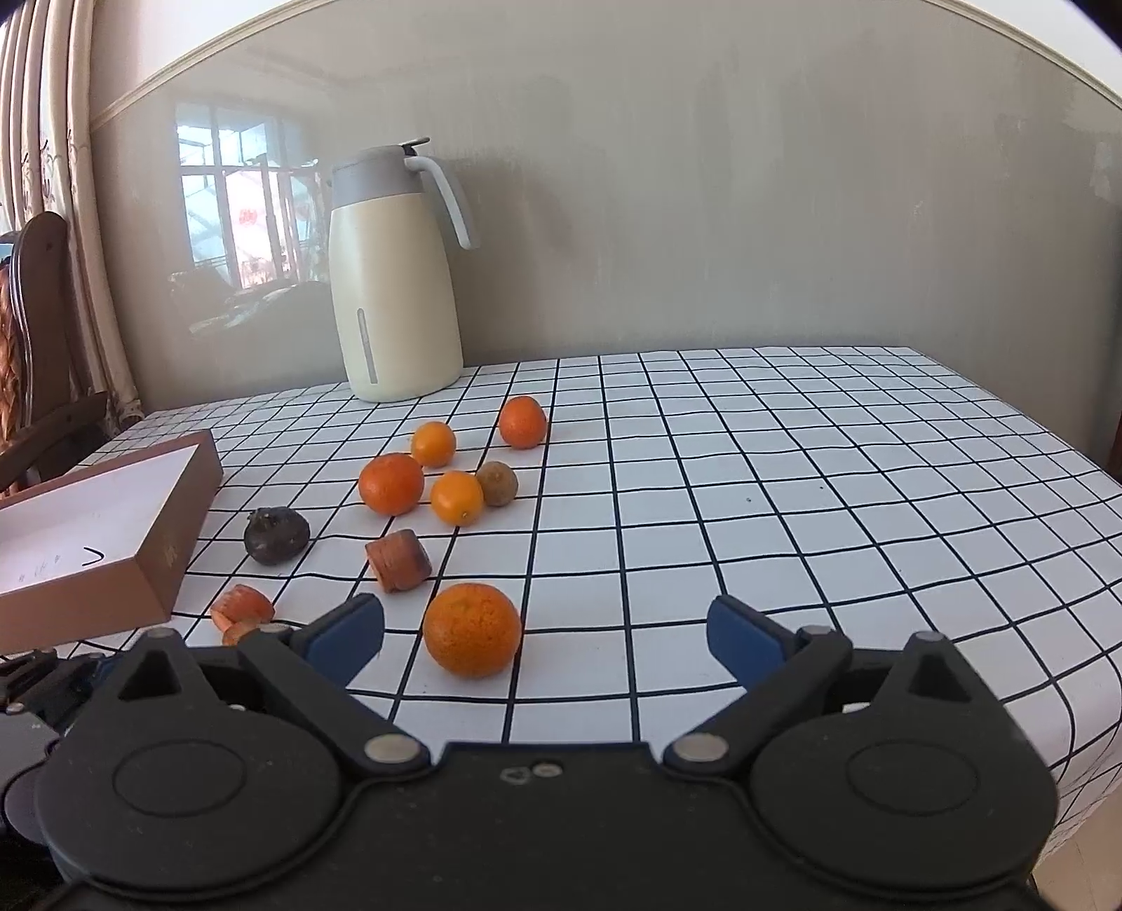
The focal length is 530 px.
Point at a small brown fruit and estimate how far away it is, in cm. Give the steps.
Position in the image: (496, 478)
Edge pixels: (491, 461), (506, 504)
Apparent size = √((506 - 491)² + (504 - 461)²) = 46 px
Actual size ≈ 2.7 cm
Depth = focal length · actual size / apparent size = 530 · 2.7 / 46 = 31.1 cm
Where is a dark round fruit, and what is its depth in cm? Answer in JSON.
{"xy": [278, 532], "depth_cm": 27.6}
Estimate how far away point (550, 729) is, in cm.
17.4
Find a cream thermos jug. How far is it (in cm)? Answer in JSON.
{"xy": [391, 282], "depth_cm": 47.2}
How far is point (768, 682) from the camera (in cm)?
7.0
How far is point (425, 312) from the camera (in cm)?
49.9
